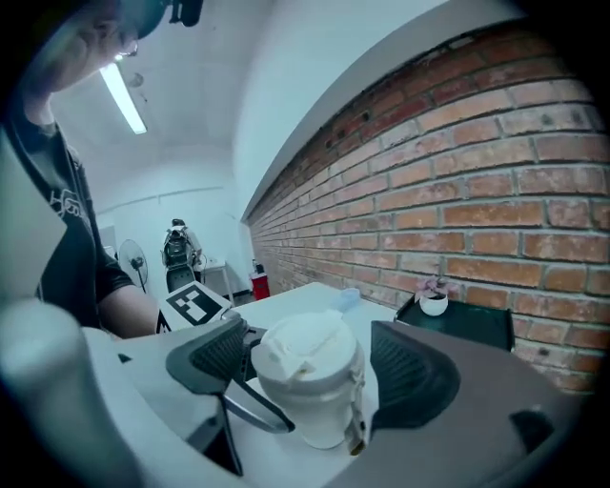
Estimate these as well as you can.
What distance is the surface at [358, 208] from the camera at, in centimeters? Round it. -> About 47 centimetres.
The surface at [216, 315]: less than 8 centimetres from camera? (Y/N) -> N
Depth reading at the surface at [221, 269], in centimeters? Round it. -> Somewhere near 204 centimetres.
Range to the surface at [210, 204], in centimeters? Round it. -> That's 227 centimetres.
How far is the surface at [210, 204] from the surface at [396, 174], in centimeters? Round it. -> Best guess: 282 centimetres.
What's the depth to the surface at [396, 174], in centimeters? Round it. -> About 33 centimetres.
